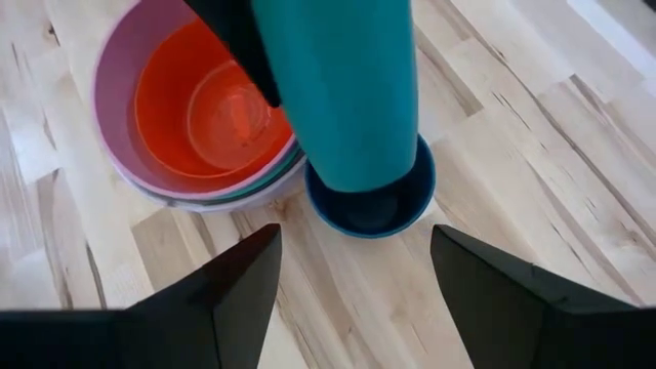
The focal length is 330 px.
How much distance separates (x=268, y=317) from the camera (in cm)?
9.0

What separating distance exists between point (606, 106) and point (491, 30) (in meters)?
0.124

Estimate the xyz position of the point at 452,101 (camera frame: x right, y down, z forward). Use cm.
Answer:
(11.8, -7.9, 31.5)

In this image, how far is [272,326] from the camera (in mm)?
285

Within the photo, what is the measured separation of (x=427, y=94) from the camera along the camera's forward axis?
320 mm

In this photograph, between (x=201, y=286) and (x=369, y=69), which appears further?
(x=369, y=69)

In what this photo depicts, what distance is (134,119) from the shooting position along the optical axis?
0.239 meters

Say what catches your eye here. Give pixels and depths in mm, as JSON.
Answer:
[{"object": "small dark blue cup", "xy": [371, 205], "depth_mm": 286}, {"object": "teal cup", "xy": [349, 92], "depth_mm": 135}]

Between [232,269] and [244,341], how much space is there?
1.6cm

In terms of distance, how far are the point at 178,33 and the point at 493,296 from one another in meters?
0.267

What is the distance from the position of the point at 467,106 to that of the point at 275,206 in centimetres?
20.3

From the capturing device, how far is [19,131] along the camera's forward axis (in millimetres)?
369

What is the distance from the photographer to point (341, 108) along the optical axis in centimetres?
14.0

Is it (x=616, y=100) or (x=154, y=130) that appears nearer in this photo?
(x=154, y=130)

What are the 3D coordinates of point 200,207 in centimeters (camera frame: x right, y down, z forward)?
(-8.4, 1.4, 21.9)

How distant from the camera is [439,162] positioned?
0.303 metres

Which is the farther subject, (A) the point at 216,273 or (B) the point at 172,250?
(B) the point at 172,250

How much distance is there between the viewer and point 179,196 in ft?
0.708
